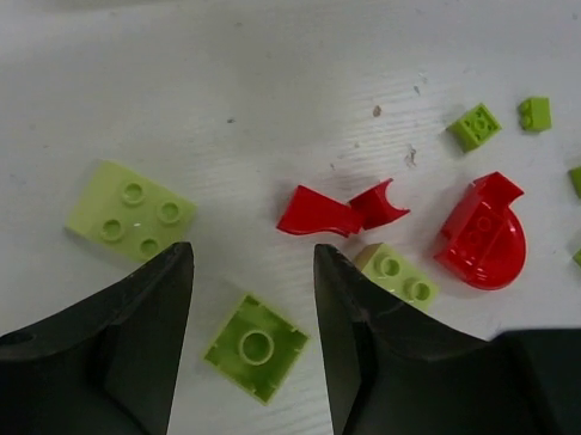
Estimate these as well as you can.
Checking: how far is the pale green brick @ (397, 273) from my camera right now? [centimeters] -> 19.3 centimeters
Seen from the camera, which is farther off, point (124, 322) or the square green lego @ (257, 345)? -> the square green lego @ (257, 345)
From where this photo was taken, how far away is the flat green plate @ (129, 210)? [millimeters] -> 180 millimeters
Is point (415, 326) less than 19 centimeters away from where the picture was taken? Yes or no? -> yes
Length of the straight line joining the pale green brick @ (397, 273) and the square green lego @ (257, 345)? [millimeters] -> 64 millimeters
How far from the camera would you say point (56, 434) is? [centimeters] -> 6.0 centimeters
